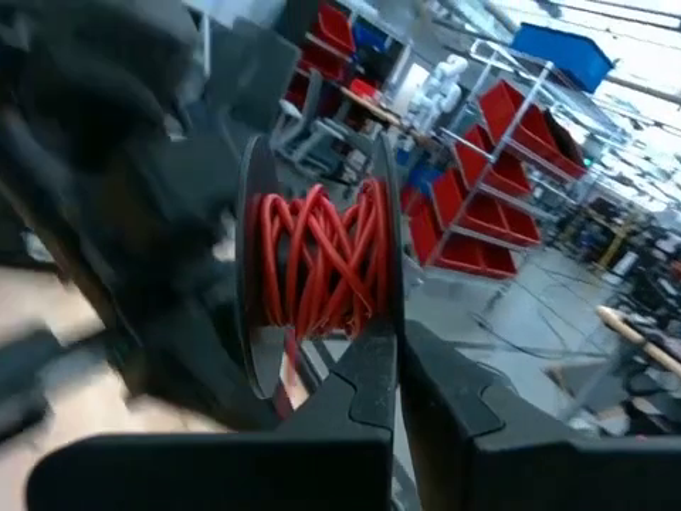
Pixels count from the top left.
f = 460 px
**Is the point at (216, 393) less than 30 cm away from where the picture was taken? True or false?**
True.

**Is the point at (515, 244) less than 200 cm away from where the picture was taken? True or false?**
False.

**Is the point at (389, 250) less than 5 cm away from where the picture was taken? True or false?**
False.

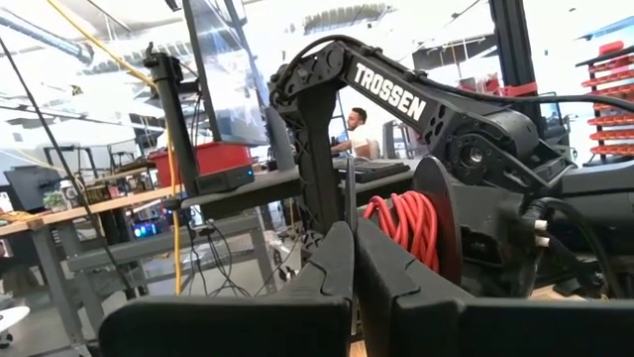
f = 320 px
**Is the point at (86, 282) less than 470 cm away from where the picture was taken? True or false?**
True.

**Is the point at (278, 261) less than 110 cm away from where the picture was taken? True or false?**
False.

**Is the point at (517, 47) less than 31 cm away from where the picture was taken? True or false?**
False.

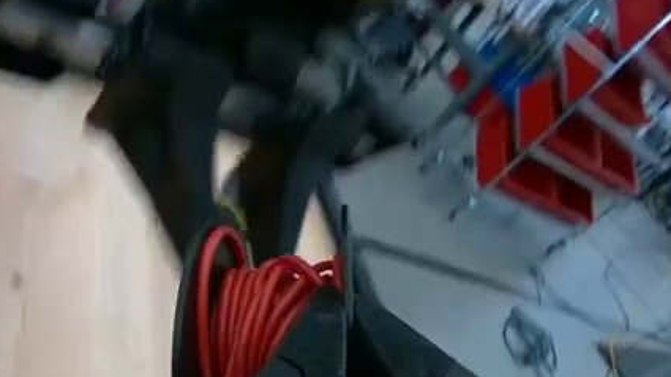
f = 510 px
**Is the point at (622, 67) less than 600 cm away from where the picture was taken? True or false?**
True.

**Is the point at (482, 245) less than 400 cm away from where the picture was taken? True or false?**
True.

**Is the point at (450, 332) less than 120 cm away from where the picture was taken? True or false?**
False.

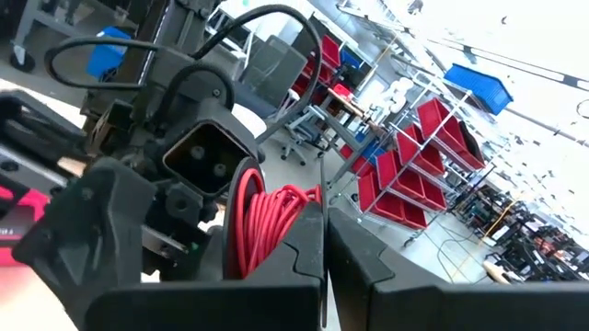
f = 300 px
**Is the point at (347, 282) less than 5 cm away from where the picture was taken? True or false?**
False.

**Is the point at (563, 80) less than 600 cm away from where the picture was taken? True or false?**
True.

**Is the point at (236, 214) less than 6 cm away from where the picture was taken? True or false?**
False.

